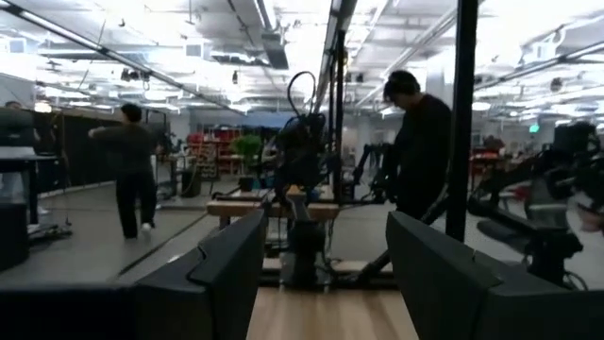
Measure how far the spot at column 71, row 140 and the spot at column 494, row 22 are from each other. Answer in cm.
649.6 centimeters.
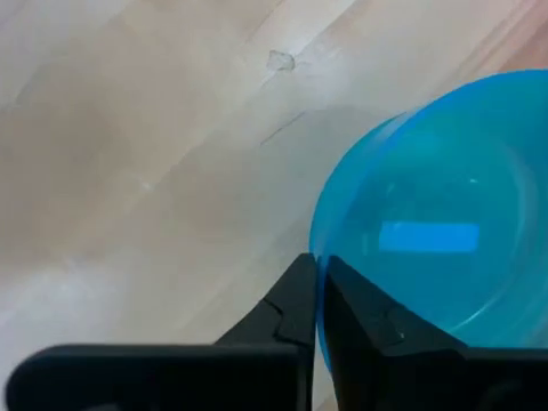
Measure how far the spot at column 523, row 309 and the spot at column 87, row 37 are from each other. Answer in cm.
19.7 centimeters.
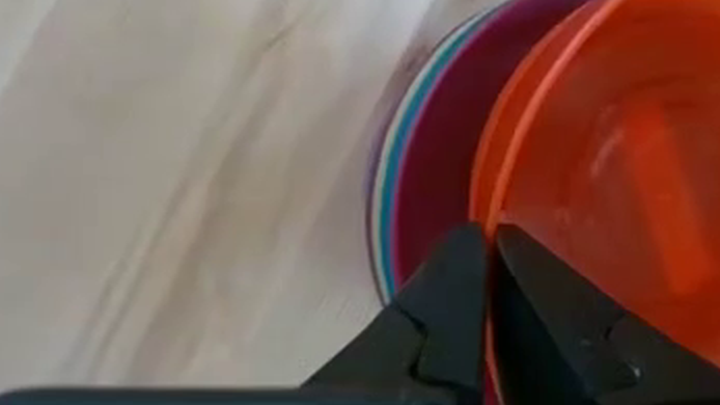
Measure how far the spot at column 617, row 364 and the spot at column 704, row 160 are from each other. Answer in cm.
10.3 centimeters.
